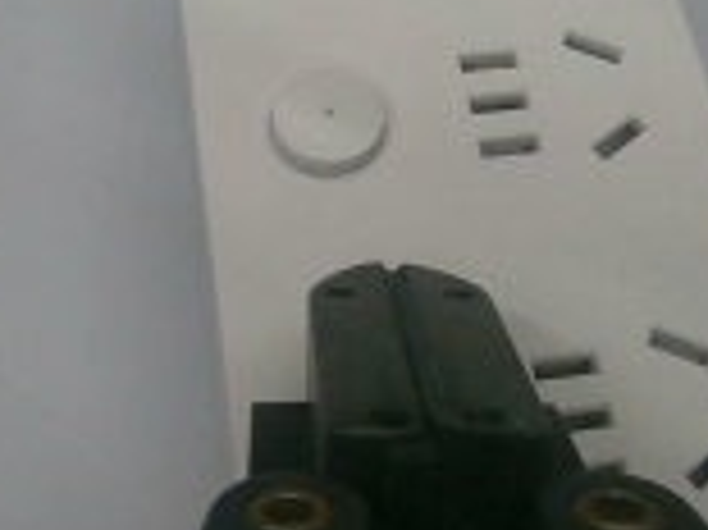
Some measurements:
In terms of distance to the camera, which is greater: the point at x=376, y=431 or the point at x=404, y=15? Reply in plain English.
Between the point at x=376, y=431 and the point at x=404, y=15, the one lying at greater depth is the point at x=404, y=15.
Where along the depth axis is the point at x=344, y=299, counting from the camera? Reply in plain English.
The camera sees the point at x=344, y=299 at a depth of 3.6 inches.
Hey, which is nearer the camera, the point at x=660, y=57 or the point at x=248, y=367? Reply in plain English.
Of the two, the point at x=660, y=57 and the point at x=248, y=367, the one nearest the camera is the point at x=248, y=367.
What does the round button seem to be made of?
It looks like it is made of smooth plastic.
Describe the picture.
A dark gripper with closed jaws is over a white power strip with a round button and slotted sockets, lying on a plain gray surface.
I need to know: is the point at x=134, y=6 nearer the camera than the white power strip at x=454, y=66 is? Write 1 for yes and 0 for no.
0
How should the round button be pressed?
Press gently straight down on it with closed fingertips, keeping them away from the socket slots.
